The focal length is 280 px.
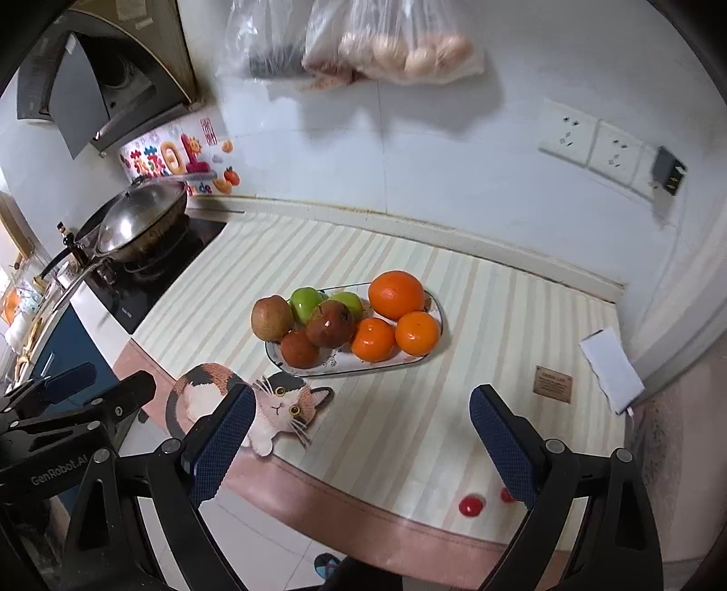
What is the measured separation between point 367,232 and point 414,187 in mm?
159

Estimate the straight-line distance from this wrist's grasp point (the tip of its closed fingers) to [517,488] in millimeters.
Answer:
83

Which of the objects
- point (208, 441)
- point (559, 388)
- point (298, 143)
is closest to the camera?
point (208, 441)

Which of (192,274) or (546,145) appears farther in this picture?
(192,274)

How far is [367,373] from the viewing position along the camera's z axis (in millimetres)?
411

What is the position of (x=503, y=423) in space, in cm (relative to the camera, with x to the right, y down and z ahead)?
(4.9, 4.0, 8.3)

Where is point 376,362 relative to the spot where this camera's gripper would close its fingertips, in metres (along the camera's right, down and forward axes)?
(0.020, 0.039, 0.264)

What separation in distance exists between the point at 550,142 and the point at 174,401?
76.0 cm

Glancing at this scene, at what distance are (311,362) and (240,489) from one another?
0.222 meters

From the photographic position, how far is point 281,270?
1.862 feet

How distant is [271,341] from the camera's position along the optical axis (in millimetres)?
405

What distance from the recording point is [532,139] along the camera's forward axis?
317 mm

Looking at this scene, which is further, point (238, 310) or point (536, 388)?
point (238, 310)

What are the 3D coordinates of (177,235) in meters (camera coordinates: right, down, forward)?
(-0.485, -0.194, 0.606)

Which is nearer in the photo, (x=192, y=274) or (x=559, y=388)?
(x=559, y=388)

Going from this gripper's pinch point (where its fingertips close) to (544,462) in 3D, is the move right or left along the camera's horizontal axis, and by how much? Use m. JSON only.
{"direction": "right", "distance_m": 0.054}

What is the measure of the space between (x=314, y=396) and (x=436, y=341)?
0.632 ft

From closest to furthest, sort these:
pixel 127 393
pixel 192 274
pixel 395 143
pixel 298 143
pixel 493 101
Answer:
pixel 127 393 → pixel 493 101 → pixel 395 143 → pixel 298 143 → pixel 192 274

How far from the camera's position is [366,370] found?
16.32 inches

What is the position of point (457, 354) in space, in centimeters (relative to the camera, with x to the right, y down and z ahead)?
(14.9, 7.1, 41.5)

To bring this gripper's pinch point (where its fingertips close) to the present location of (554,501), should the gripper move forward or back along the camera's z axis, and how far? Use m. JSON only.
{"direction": "back", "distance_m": 0.084}

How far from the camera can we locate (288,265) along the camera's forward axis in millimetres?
574

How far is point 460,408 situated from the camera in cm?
36.3

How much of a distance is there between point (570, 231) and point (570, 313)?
0.516ft

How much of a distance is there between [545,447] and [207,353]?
52.0 centimetres

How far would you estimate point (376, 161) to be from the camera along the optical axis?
19.02 inches

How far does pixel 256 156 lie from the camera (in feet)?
1.883
